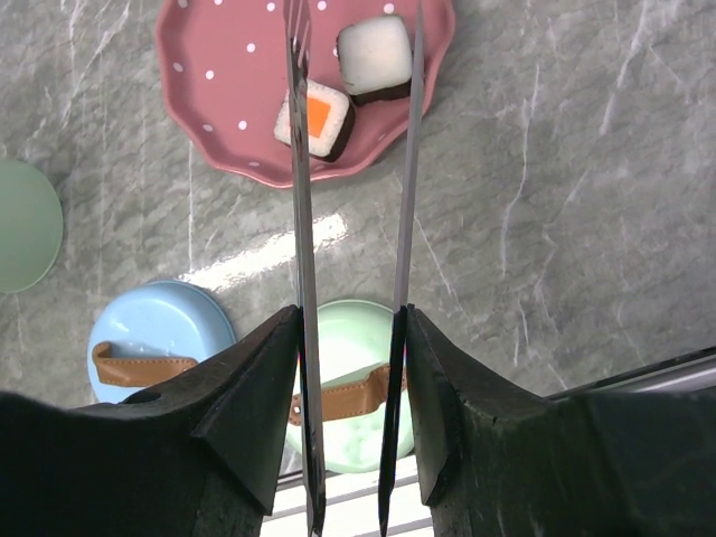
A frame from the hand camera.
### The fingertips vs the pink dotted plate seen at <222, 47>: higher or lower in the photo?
Lower.

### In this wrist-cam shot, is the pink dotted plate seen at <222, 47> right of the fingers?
no

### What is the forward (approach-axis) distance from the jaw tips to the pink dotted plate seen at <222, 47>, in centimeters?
Approximately 22.5 centimeters.

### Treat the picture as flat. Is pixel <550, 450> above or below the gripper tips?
Below.

